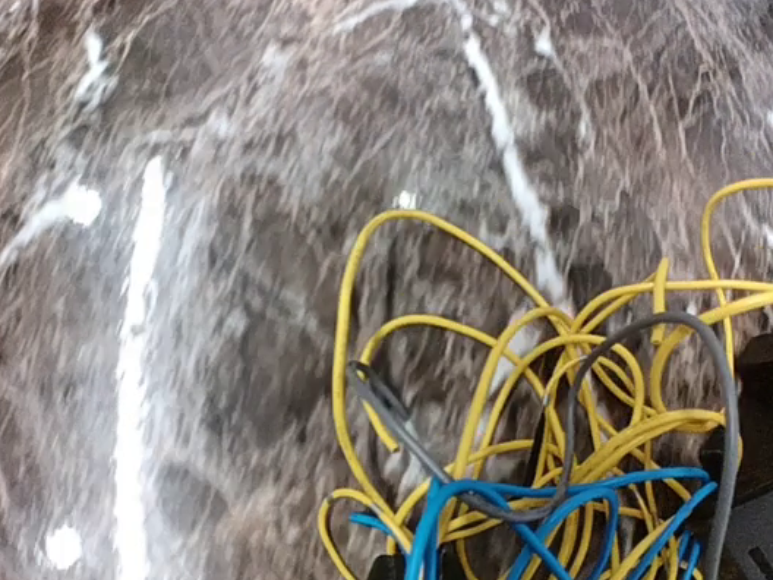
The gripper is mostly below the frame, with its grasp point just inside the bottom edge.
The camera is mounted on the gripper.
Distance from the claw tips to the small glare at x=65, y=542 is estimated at 3 in.
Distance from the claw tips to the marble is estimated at 5 in.
